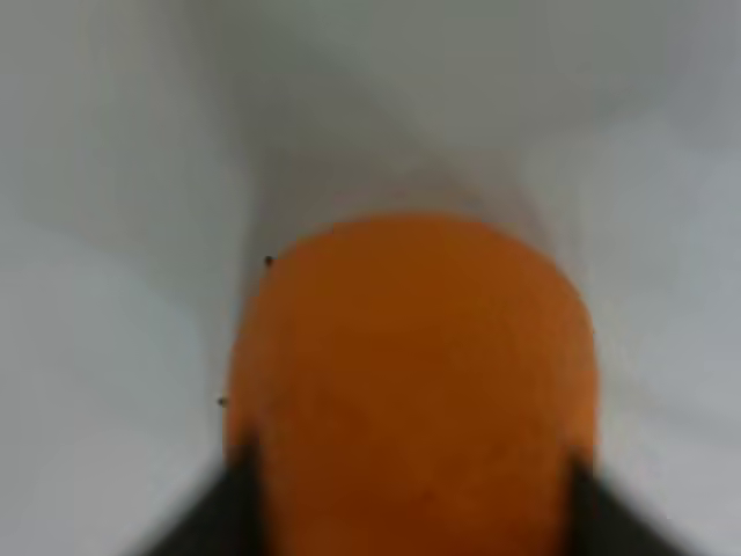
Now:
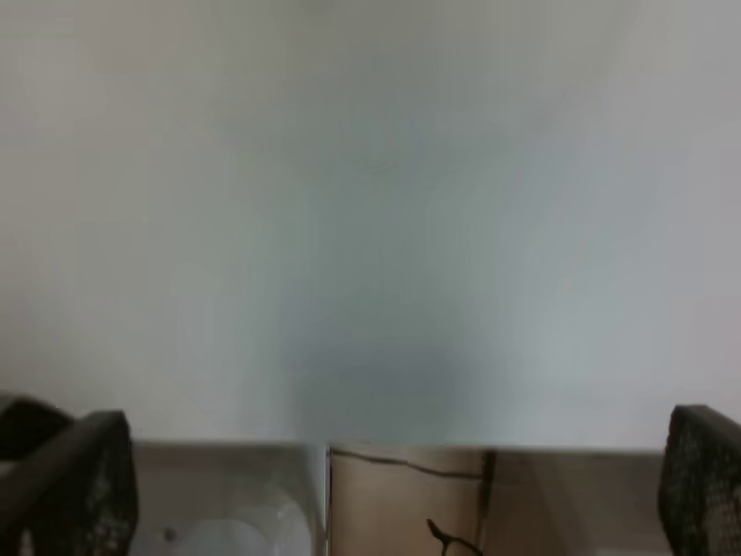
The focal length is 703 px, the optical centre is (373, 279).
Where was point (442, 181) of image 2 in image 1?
out of view
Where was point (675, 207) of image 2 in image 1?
out of view
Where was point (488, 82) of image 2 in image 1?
out of view
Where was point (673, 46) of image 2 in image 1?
out of view
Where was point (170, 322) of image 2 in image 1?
out of view
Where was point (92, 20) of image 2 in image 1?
out of view
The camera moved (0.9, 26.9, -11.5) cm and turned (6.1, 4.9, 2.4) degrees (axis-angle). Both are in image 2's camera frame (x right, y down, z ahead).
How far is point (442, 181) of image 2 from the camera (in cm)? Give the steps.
In image 1: out of view, so can't triangulate
Depth ≈ 27.9 cm
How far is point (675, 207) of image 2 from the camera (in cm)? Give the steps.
In image 1: out of view, so can't triangulate
Depth ≈ 28.2 cm
